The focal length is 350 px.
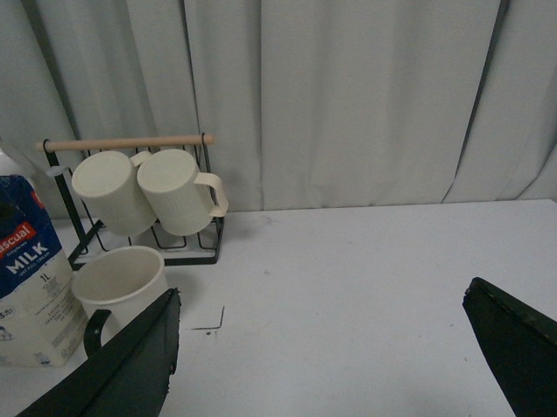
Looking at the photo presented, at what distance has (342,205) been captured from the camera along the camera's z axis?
0.65 m

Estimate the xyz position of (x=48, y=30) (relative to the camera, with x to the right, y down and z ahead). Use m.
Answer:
(-0.313, -0.244, 0.475)

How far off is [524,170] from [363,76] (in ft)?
1.16

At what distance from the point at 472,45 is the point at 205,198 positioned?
422mm

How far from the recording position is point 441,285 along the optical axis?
0.47 meters

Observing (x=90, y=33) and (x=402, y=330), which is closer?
(x=402, y=330)

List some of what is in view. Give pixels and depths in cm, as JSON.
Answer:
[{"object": "cup", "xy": [122, 277], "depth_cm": 42.5}, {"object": "milk", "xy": [30, 277], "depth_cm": 33.2}]

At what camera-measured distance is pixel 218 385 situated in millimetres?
353

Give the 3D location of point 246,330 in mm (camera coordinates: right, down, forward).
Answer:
(-38, 145, 414)

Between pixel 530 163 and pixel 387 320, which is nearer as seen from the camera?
pixel 387 320

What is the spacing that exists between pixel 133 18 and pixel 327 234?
0.41m

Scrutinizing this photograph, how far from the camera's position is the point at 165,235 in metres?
0.55

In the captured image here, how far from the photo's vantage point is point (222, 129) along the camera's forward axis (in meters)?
0.54

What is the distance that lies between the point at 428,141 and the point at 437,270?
8.30 inches

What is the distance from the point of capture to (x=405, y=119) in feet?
1.78

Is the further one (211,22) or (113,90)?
(113,90)

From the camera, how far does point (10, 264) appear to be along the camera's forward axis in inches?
12.33

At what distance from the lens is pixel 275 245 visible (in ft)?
1.84
